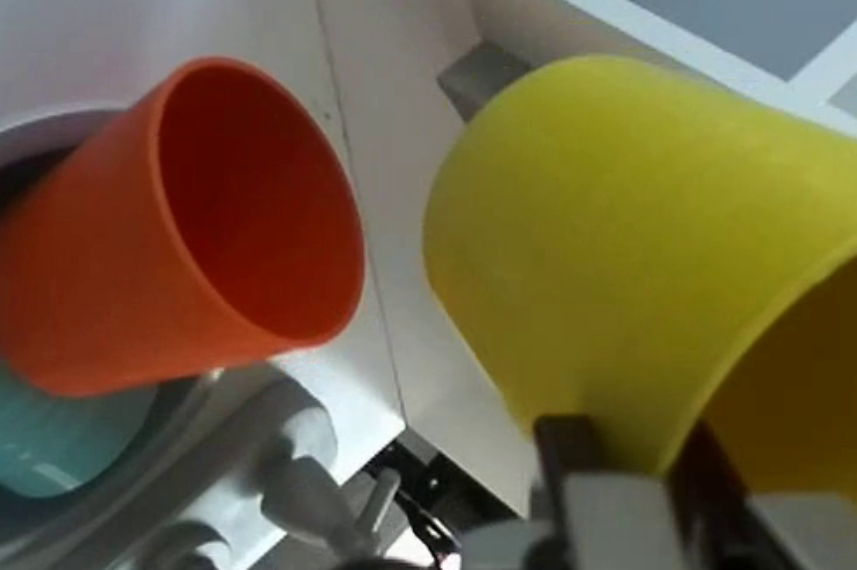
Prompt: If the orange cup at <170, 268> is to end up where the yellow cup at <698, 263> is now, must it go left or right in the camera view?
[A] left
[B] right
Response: B

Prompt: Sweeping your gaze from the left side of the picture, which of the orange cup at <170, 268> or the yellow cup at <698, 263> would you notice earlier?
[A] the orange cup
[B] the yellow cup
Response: A

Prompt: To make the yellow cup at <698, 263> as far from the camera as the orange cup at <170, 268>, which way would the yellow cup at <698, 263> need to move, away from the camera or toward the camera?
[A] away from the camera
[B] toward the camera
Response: A

